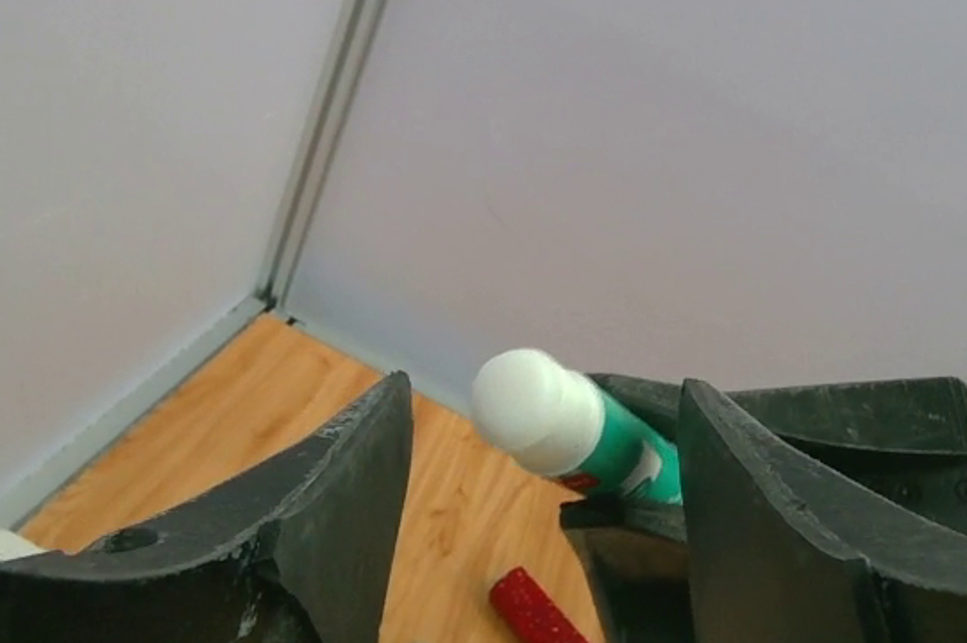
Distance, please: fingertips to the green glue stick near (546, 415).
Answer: 2.7 centimeters.
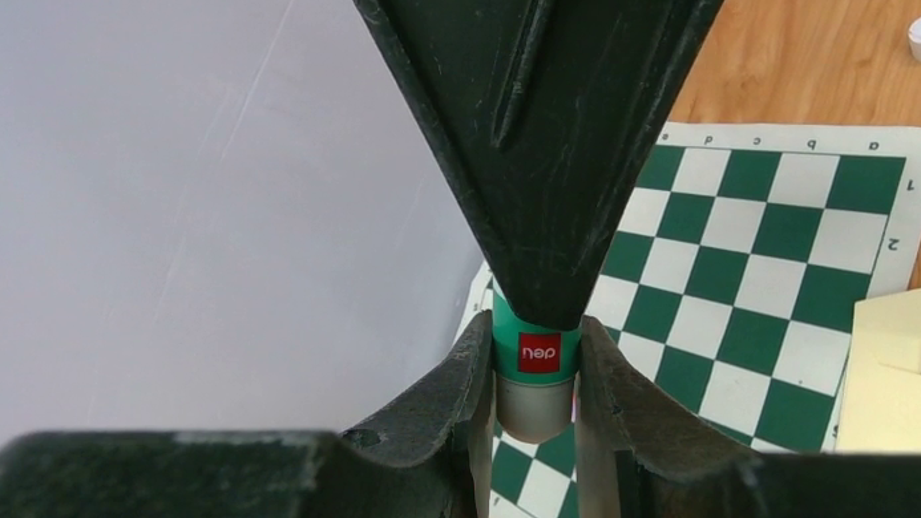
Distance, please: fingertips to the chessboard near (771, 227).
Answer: 27.5 centimeters.
